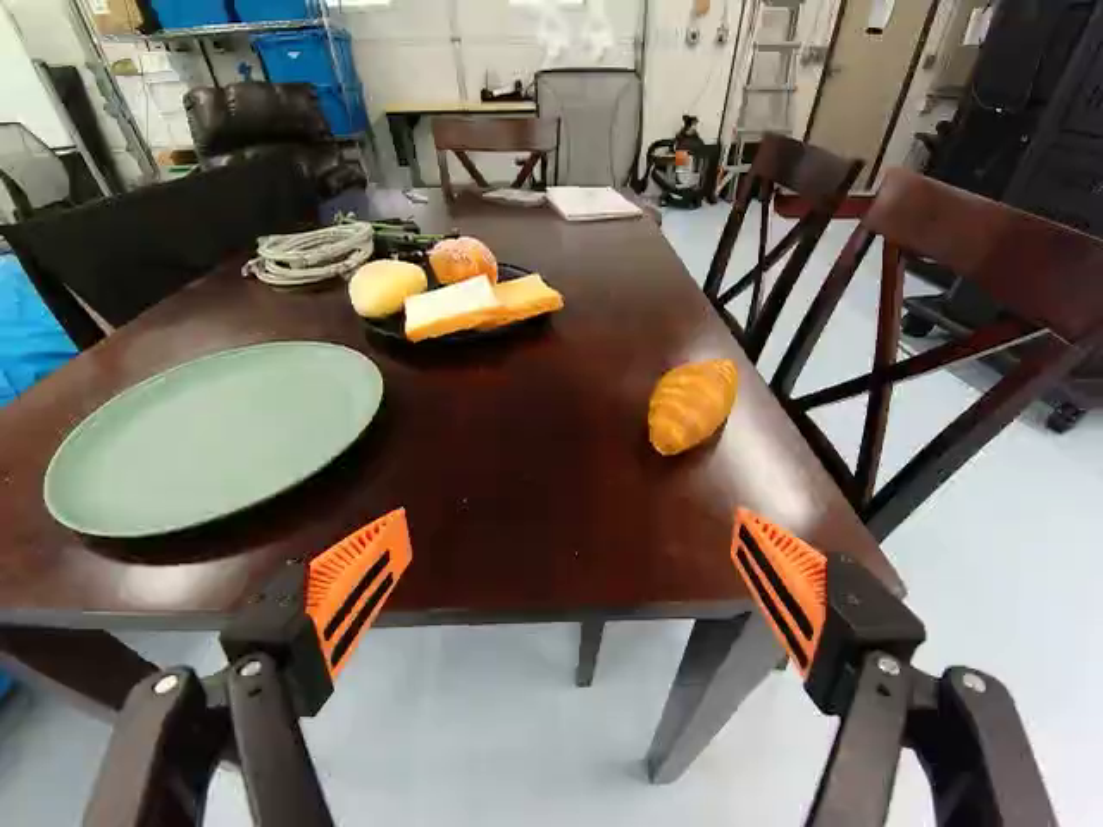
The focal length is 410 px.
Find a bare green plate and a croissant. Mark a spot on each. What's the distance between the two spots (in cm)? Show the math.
Bare green plate: pixel (224, 433), depth ≈ 34.8 cm
Croissant: pixel (691, 407), depth ≈ 33.6 cm
Offset in the image plane ≈ 39.9 cm
Depth offset = 34.8 - 33.6 = 1.2 cm
Distance = √(offset in the image plane² + depth offset²) = √(39.9² + 1.2²) = 39.9 cm
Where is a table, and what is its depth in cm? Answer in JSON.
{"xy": [554, 464], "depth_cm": 33.4}
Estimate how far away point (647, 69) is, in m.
3.592
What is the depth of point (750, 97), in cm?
387.6
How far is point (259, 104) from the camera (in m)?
2.160
